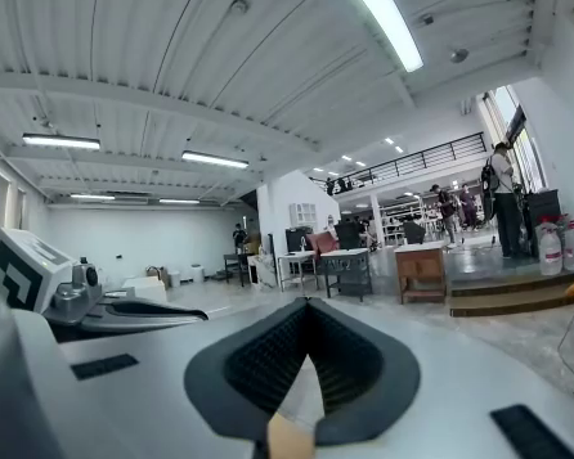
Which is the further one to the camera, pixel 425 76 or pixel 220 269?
pixel 220 269

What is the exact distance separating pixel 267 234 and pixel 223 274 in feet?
8.32

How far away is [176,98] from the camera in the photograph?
6.450ft

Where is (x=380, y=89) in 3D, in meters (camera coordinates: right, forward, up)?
(1.258, 2.063, 1.902)

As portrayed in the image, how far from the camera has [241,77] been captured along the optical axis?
5.946 feet

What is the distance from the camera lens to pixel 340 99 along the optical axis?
7.647ft

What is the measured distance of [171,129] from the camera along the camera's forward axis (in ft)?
8.60

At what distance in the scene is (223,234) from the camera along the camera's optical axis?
6741mm

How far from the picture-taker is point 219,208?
22.009 ft

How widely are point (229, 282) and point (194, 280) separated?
129.4 cm

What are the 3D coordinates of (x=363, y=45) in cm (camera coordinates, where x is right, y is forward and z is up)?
(75.3, 137.3, 186.9)

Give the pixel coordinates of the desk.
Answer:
(286,457)

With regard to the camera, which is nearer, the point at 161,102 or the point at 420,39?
the point at 420,39

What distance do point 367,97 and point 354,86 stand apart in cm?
33.7

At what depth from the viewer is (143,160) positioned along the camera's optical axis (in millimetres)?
3359

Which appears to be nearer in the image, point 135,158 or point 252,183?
point 135,158

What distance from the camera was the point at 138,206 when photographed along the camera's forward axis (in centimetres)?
549.3

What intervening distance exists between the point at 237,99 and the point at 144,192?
4471 mm
